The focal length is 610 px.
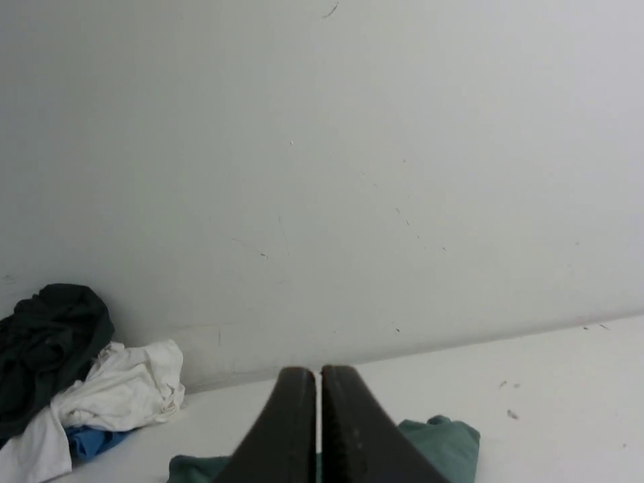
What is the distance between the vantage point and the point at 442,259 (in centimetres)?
78.3

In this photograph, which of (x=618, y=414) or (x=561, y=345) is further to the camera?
(x=561, y=345)

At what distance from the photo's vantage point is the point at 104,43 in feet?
2.634

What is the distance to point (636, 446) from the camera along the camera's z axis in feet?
1.667

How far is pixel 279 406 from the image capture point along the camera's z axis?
96 mm

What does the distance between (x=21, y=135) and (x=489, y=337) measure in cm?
71.0

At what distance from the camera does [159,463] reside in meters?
0.713

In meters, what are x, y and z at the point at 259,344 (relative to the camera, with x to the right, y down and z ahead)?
(-0.091, 0.150, 0.877)

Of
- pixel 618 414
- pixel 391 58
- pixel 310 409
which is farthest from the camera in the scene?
pixel 391 58

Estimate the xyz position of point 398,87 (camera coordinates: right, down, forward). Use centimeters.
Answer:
(9.1, -18.4, 73.8)

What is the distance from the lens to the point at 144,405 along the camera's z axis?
829mm

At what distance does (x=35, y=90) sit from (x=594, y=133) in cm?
72.6

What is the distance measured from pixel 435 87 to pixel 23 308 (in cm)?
67.5

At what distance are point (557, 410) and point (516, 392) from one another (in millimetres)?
62

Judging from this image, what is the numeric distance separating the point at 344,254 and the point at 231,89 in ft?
0.854

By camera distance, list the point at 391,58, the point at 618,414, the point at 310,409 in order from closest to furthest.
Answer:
the point at 310,409 → the point at 618,414 → the point at 391,58

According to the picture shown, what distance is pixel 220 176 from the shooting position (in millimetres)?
819

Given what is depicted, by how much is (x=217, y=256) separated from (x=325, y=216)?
16.9 centimetres

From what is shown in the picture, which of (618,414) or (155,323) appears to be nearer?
(618,414)

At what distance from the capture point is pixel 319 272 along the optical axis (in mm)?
825

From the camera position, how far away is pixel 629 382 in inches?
23.94

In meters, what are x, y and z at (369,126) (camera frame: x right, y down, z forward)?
(0.058, -0.142, 0.757)

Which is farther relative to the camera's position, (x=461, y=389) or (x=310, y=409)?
(x=461, y=389)
